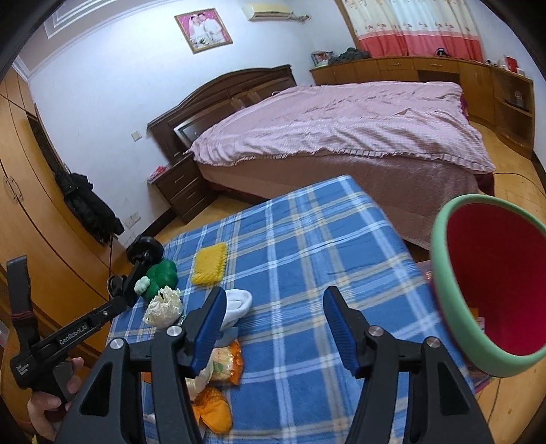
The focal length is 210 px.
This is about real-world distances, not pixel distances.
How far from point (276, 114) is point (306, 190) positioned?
1431 mm

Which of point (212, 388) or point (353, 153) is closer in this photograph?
point (212, 388)

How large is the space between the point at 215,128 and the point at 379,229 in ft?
6.23

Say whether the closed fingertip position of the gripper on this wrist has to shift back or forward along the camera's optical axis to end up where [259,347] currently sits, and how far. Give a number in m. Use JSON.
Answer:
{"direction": "forward", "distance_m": 0.080}

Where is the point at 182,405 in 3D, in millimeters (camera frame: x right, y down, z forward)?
(-27, 49, 42)

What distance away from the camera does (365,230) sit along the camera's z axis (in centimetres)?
26.8

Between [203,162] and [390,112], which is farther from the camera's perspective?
[203,162]

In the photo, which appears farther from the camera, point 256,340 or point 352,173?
point 352,173

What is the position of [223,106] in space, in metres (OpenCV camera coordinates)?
(-0.537, -1.399, 1.885)

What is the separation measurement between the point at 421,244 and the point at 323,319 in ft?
2.07

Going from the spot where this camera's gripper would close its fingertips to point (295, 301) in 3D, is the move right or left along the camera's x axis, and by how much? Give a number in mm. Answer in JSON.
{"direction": "right", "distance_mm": 24}

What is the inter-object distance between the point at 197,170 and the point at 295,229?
1.65 m

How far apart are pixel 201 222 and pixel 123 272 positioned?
30.55 inches

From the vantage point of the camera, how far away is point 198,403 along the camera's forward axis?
0.16 meters

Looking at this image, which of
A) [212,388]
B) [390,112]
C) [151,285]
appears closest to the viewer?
[212,388]

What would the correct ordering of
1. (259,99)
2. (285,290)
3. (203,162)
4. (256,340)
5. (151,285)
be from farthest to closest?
1. (259,99)
2. (203,162)
3. (151,285)
4. (285,290)
5. (256,340)

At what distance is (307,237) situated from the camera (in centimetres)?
30.4

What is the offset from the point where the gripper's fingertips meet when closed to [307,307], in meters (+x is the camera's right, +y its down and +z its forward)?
(0.036, 0.042, 0.095)

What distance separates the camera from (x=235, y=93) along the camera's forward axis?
1.96 m

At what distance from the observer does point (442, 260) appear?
151mm

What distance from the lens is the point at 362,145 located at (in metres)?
0.63

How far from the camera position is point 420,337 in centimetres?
14.5

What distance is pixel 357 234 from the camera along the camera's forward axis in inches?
10.66

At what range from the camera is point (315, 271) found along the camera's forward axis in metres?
0.26

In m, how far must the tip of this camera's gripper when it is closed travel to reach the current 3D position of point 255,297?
0.14

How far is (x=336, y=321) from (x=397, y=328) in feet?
0.40

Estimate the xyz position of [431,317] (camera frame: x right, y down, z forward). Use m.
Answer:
(0.154, 0.078, 0.151)
